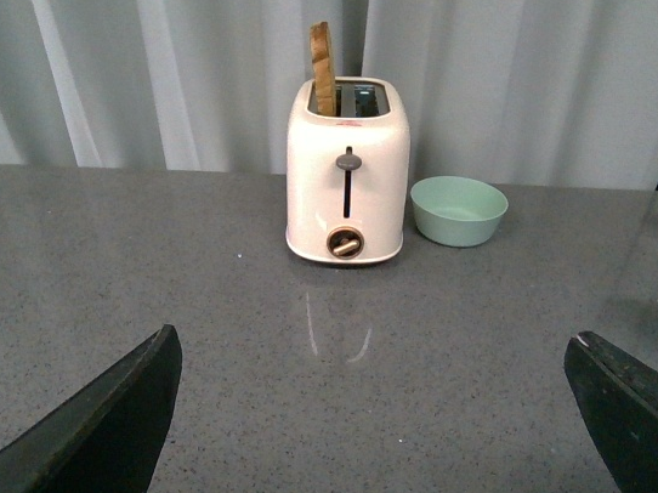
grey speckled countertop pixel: <119, 261>
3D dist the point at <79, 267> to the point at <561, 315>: 526 mm.
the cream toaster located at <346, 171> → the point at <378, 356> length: 176 mm.
